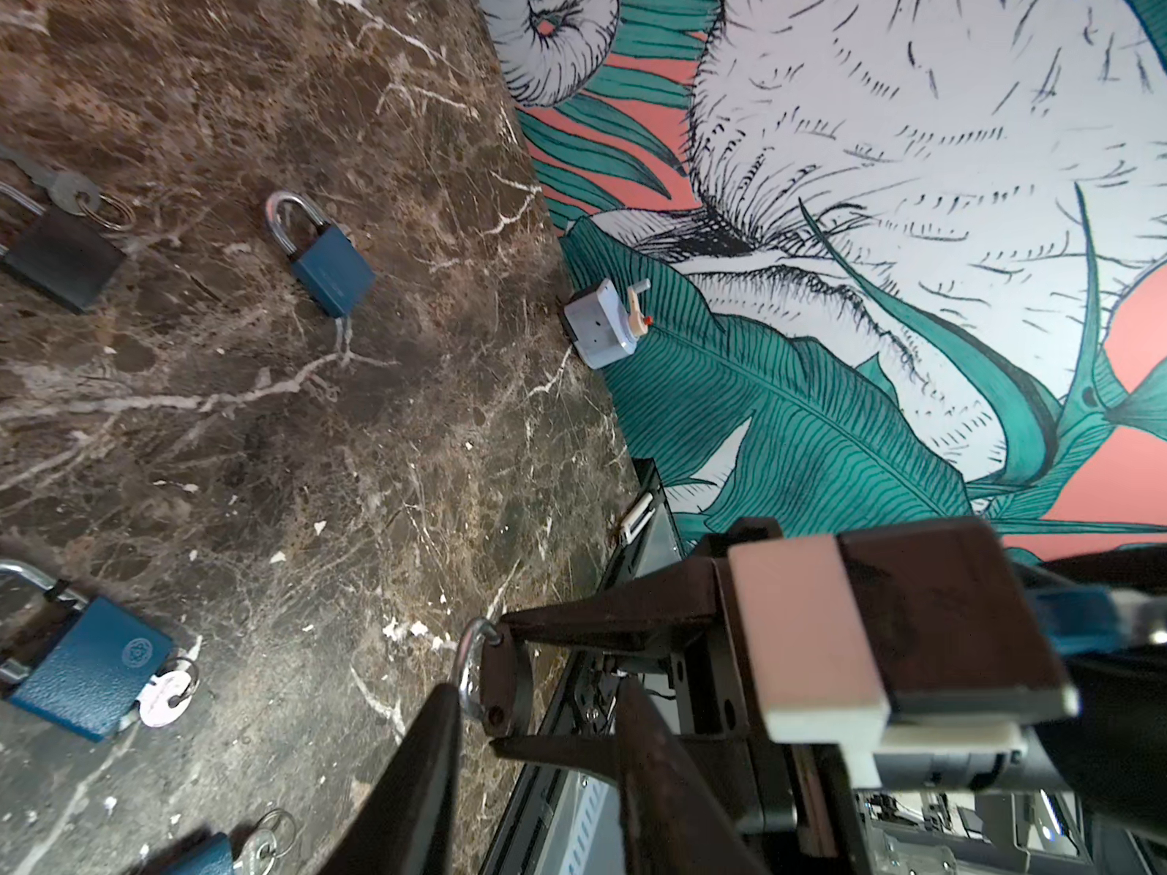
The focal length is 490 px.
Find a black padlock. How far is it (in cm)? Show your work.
Position in the image: (60, 257)
Endpoints: (5, 269), (42, 208)
Size in the image = √((42 − 5)² + (269 − 208)²) = 71 px
Real size ≈ 2.7 cm
Depth = focal length × real size ÷ size in the image = 490 × 2.7 ÷ 71 = 18.6 cm
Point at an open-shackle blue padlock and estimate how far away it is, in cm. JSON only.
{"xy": [334, 272], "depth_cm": 30.5}
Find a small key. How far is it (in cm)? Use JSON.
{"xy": [70, 190], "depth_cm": 21.0}
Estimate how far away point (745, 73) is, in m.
0.553
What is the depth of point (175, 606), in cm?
21.9
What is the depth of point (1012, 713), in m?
0.076
